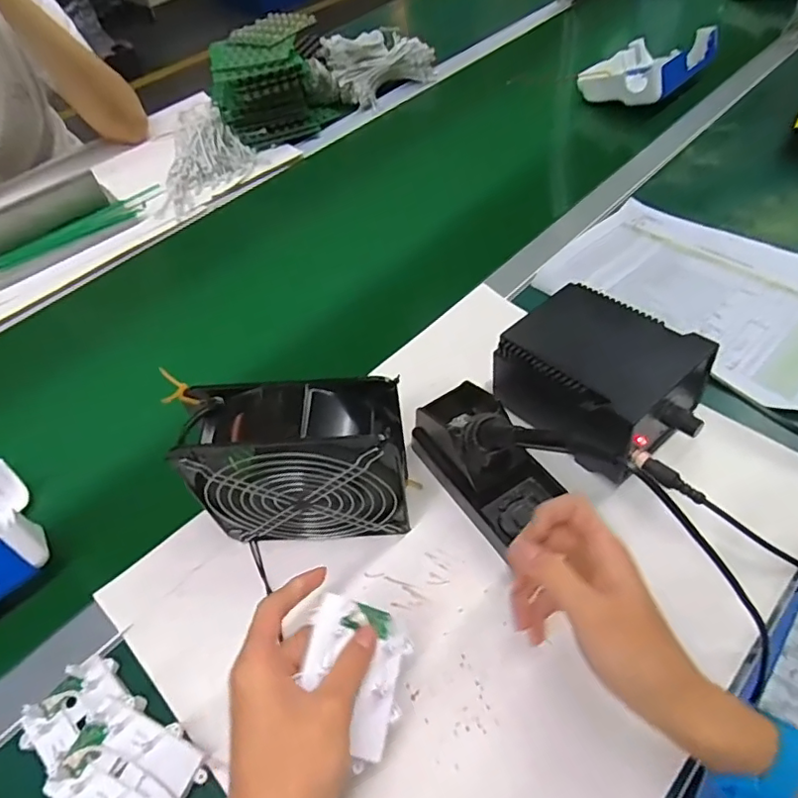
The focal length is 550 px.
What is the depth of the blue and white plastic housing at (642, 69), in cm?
88.5
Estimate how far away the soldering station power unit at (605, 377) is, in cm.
49.1
